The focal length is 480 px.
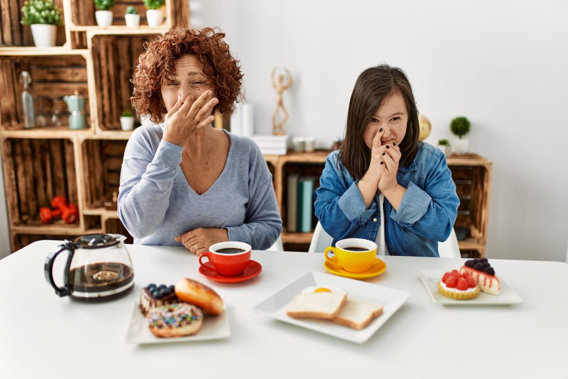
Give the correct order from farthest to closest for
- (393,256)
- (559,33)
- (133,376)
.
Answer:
(559,33) → (393,256) → (133,376)

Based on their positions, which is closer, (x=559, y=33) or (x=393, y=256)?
(x=393, y=256)

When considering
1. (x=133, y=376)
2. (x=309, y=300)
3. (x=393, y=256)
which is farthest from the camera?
(x=393, y=256)

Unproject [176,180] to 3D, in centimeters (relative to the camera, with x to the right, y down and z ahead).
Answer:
(-33, -3, 148)

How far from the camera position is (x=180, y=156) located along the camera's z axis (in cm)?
134

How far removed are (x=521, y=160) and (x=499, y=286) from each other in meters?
2.01

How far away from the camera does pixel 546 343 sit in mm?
867

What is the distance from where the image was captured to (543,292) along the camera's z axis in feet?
3.60

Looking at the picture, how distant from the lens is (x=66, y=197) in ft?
10.3

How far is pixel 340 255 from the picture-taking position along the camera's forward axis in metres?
1.17

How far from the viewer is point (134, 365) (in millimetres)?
793

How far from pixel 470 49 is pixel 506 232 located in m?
1.11

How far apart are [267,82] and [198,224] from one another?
5.26 ft

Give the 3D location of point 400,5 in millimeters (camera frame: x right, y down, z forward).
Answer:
(666, -1046, 2723)

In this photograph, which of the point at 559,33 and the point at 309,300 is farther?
the point at 559,33

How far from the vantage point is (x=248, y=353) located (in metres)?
0.83

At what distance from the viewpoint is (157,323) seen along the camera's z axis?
2.79ft

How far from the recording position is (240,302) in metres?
1.02

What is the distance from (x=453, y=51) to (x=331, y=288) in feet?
7.06

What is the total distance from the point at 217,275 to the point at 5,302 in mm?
456

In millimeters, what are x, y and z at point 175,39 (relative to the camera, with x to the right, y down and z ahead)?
(-340, -470, 1492)

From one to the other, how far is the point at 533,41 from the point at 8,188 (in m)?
3.20

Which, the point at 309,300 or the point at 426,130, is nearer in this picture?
the point at 309,300
